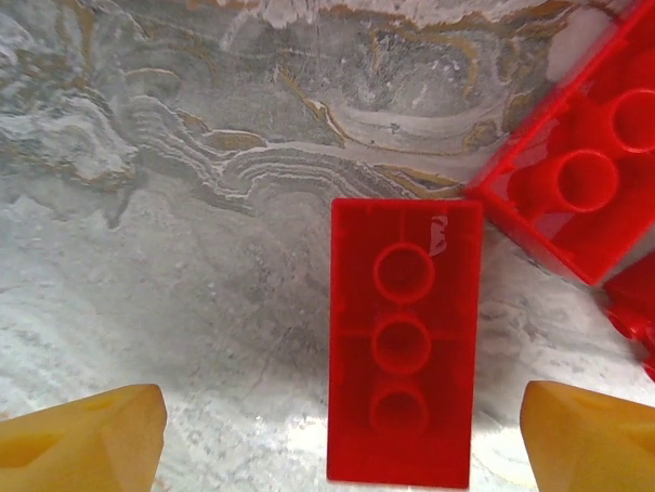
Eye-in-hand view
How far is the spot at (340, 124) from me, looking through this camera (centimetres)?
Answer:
11.2 centimetres
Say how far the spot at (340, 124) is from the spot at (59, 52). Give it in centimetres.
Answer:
8.2 centimetres
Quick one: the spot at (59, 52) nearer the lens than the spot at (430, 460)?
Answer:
No
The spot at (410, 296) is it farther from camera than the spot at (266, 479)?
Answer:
No
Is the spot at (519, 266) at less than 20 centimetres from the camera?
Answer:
Yes
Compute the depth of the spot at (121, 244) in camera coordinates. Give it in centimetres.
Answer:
12.1 centimetres
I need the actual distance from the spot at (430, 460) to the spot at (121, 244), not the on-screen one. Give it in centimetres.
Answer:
9.9 centimetres
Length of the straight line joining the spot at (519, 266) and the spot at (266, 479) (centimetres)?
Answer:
9.2 centimetres
